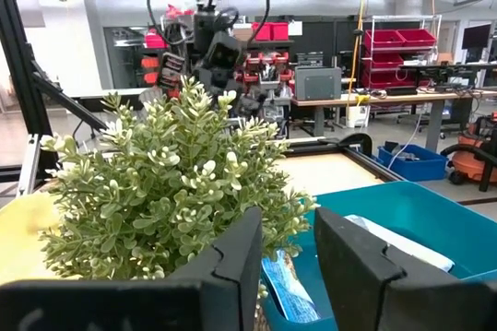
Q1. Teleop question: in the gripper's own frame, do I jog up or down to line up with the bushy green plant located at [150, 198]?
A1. down

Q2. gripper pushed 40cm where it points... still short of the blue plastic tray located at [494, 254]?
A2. No

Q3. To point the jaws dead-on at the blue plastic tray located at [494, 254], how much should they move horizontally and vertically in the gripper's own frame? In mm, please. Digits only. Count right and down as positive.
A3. [+234, +137]

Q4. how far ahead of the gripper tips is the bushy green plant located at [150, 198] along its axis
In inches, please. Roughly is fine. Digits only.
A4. 2

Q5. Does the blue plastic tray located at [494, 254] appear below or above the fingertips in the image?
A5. Below

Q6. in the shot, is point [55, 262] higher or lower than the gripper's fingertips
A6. Lower

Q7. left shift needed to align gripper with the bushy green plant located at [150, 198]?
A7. Yes

